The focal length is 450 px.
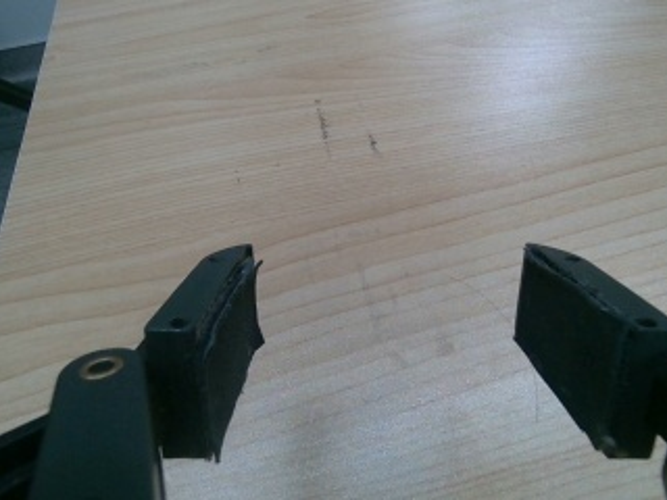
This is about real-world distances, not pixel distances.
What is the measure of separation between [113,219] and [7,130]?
1.307 m

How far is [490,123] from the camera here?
8.34 inches

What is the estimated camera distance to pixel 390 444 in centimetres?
13.8

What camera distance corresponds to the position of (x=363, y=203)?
19.1cm

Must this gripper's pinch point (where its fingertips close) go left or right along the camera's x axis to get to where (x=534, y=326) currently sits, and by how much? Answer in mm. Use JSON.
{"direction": "right", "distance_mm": 32}

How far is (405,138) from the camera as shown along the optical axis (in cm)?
21.1

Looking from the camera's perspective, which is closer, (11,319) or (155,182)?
(11,319)

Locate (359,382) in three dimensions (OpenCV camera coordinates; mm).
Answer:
(9, 44, 149)

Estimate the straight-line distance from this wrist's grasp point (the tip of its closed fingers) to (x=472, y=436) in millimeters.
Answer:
63

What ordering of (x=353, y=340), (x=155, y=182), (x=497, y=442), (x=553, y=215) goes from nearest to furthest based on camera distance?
(x=497, y=442) → (x=353, y=340) → (x=553, y=215) → (x=155, y=182)

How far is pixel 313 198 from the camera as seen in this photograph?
0.195 meters

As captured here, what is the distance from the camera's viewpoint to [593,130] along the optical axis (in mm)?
204

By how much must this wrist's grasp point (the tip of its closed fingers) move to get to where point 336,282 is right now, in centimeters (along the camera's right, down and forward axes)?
(-1.0, 0.5, 5.8)

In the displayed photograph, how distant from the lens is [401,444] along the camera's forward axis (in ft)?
0.450

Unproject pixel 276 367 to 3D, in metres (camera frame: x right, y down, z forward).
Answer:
(-0.019, 0.040, 0.155)

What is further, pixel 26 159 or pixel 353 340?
pixel 26 159

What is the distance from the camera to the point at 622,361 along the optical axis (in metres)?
0.070

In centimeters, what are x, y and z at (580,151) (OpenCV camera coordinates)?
(10.9, -4.4, 19.8)

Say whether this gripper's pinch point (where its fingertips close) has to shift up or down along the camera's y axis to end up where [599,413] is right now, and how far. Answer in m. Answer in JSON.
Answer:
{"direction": "down", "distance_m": 0.020}

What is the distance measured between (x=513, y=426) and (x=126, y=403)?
4.64 inches

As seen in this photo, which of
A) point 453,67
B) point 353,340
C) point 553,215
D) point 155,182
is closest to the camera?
point 353,340

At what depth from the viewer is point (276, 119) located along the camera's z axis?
22.5 centimetres

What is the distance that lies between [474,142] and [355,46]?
9.6 centimetres

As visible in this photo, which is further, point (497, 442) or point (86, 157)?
point (86, 157)

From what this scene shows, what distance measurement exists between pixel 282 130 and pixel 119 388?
17.5 centimetres

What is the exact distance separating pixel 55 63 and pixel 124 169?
11.2 centimetres

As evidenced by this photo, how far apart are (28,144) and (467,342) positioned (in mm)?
232
